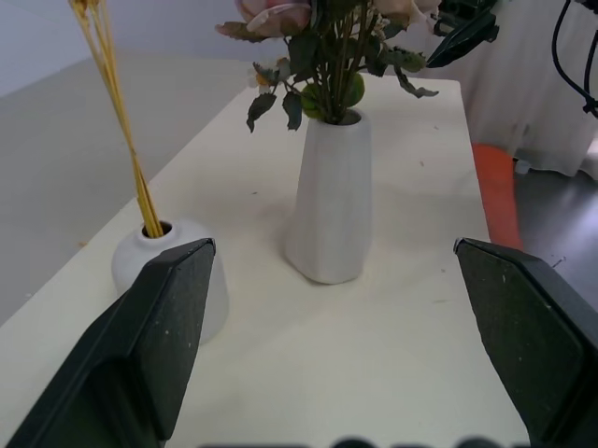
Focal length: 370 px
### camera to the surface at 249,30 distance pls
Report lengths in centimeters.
17.6 centimeters

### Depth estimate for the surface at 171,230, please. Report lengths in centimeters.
23.5 centimeters

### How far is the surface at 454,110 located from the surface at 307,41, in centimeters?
49.3 centimeters

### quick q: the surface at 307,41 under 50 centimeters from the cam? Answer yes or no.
yes

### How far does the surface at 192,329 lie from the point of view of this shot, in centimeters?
8.5 centimeters

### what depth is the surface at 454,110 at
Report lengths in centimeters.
59.7 centimeters

